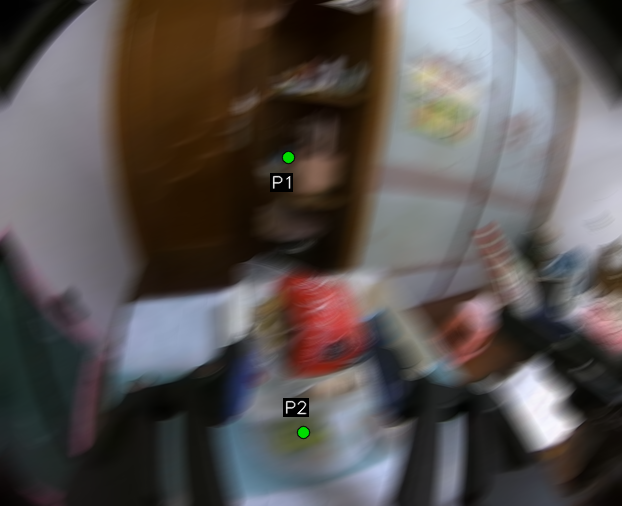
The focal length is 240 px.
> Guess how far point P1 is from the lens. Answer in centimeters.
Around 118 centimeters
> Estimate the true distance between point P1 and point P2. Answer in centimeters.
Around 122 centimeters
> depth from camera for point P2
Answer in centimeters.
Around 28 centimeters
